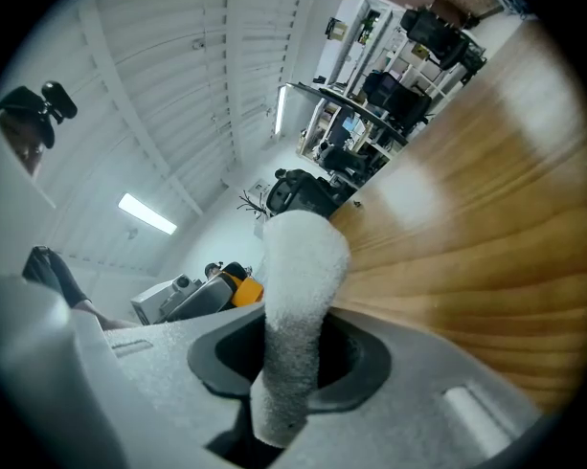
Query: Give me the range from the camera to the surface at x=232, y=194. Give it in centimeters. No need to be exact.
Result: 311 cm
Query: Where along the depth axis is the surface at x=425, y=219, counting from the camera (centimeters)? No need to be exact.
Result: 15 cm
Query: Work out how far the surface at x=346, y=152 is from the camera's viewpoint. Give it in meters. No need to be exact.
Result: 1.95 m
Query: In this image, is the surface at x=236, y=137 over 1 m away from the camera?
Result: yep
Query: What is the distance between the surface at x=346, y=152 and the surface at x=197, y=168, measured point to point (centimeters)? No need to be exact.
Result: 258 cm
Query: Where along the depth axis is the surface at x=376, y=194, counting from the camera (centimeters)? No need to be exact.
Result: 36 cm
